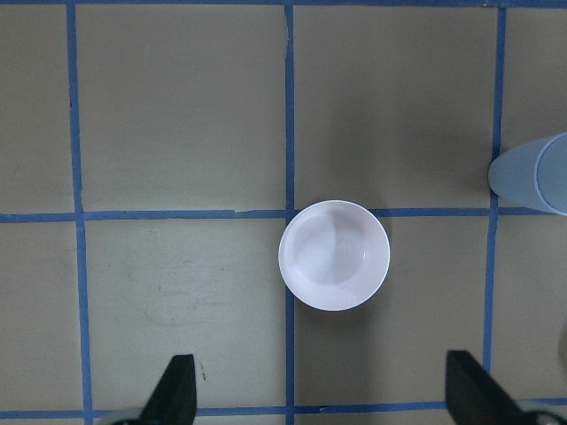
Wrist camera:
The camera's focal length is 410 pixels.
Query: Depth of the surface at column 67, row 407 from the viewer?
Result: 19.1in
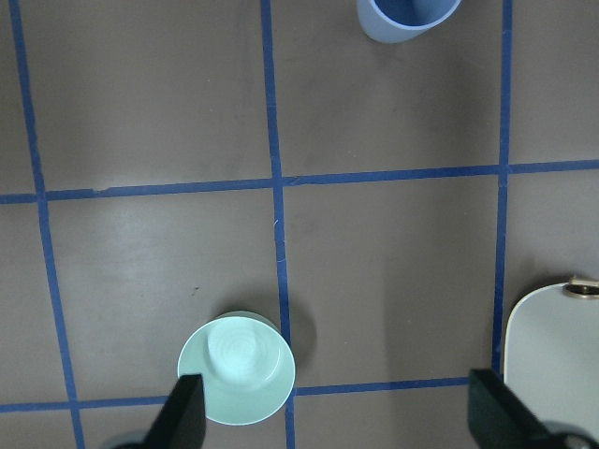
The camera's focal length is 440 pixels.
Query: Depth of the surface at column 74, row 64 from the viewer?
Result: 16.8in
